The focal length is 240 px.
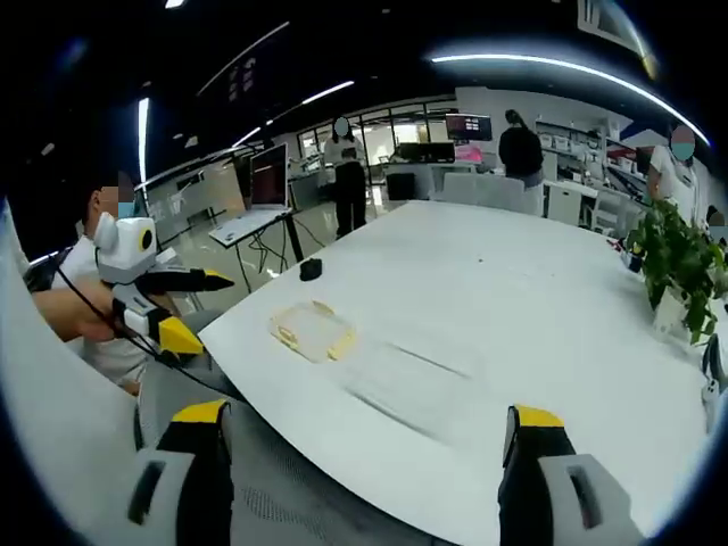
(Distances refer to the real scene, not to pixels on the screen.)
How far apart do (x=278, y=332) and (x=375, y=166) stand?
17.853 ft

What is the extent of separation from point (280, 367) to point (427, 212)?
919 millimetres

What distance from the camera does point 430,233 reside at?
0.798 m

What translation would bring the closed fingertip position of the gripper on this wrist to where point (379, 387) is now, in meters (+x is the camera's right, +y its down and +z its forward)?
(0.010, 0.089, 0.198)

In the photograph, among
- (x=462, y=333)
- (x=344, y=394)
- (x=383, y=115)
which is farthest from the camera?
(x=383, y=115)

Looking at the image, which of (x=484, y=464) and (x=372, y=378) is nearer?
(x=484, y=464)

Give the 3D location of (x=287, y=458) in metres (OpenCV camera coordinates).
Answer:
(-0.101, 0.224, 0.244)

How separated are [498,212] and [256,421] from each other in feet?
3.877

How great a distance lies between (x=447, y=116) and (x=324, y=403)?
3101 mm

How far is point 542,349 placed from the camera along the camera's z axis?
31.5 centimetres

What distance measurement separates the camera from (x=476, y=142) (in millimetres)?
2375

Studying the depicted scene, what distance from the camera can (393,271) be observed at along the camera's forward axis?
0.608m

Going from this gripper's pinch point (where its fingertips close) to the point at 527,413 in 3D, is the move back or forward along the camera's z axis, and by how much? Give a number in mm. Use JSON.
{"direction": "back", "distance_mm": 50}

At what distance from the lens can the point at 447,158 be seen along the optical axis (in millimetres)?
4074

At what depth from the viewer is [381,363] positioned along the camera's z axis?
36.4 centimetres

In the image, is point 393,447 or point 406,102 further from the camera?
point 406,102

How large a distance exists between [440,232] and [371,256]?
288 millimetres

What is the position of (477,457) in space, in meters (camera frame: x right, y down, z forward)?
(0.133, 0.201, 0.207)

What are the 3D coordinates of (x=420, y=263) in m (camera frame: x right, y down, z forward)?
(0.148, -0.065, 0.624)

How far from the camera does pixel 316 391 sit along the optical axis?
331mm

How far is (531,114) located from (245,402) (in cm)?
523.0

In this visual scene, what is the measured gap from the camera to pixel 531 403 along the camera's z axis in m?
0.245

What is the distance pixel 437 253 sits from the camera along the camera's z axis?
66.3 centimetres

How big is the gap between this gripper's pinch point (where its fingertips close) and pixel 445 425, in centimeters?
19.7

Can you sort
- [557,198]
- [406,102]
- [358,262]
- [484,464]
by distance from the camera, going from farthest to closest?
[406,102] > [557,198] > [358,262] > [484,464]

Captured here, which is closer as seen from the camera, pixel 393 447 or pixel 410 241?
pixel 393 447

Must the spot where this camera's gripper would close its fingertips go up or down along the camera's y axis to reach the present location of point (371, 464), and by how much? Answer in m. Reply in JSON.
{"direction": "down", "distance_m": 0.153}
